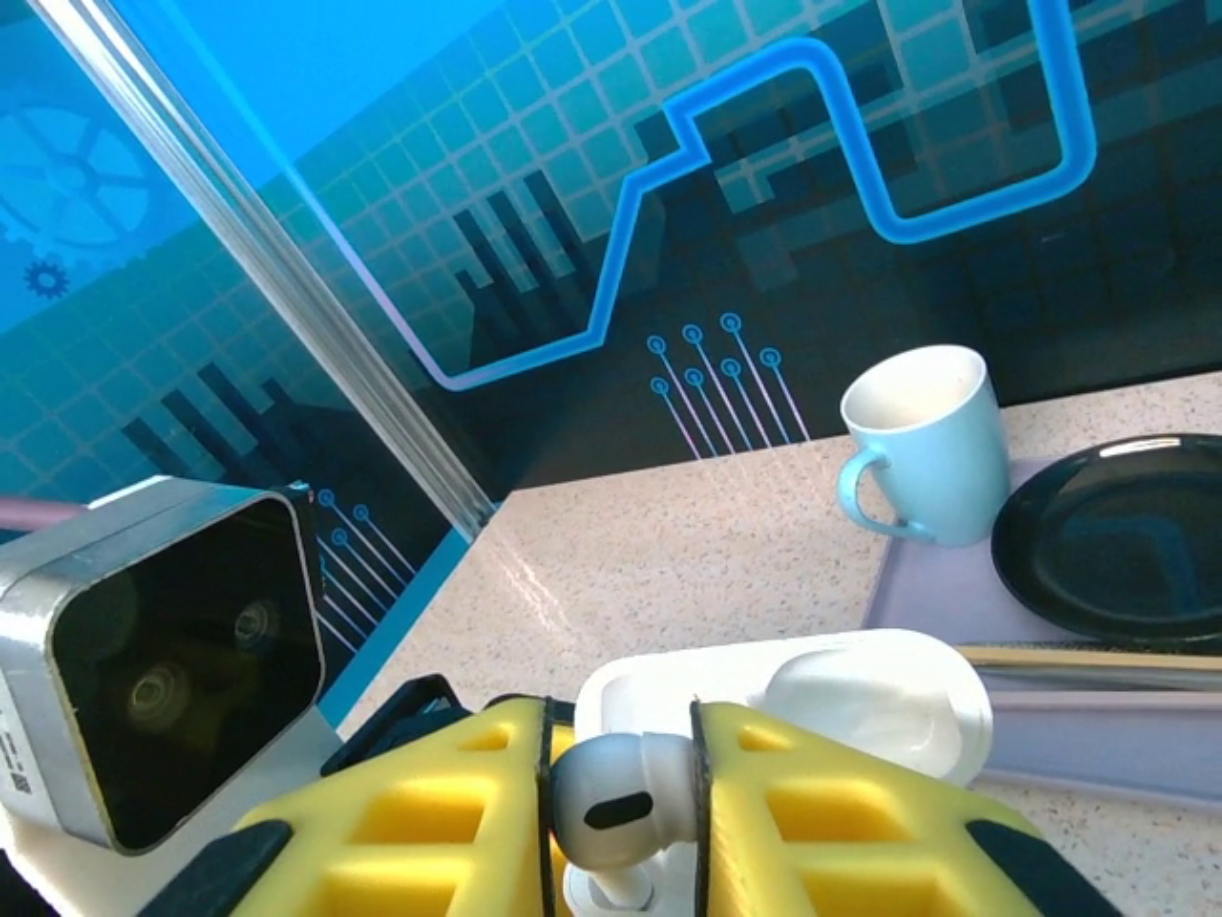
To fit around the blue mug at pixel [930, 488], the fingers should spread 0.085 m.
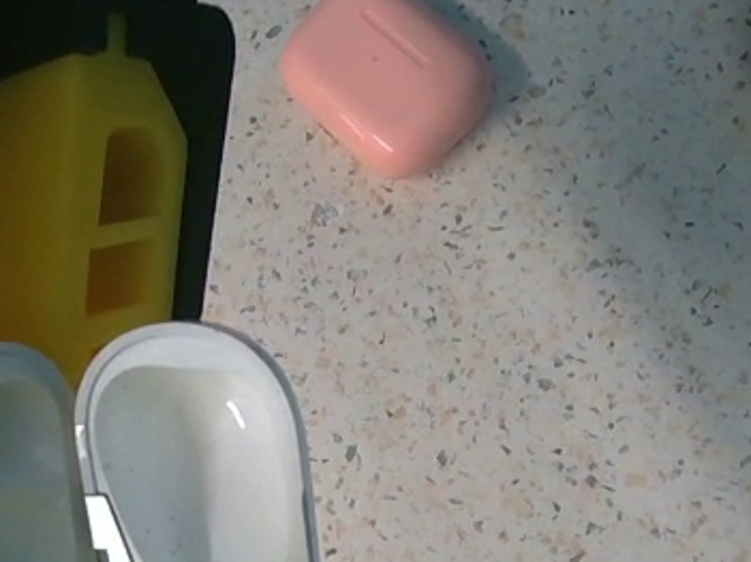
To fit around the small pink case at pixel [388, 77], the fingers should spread 0.058 m.
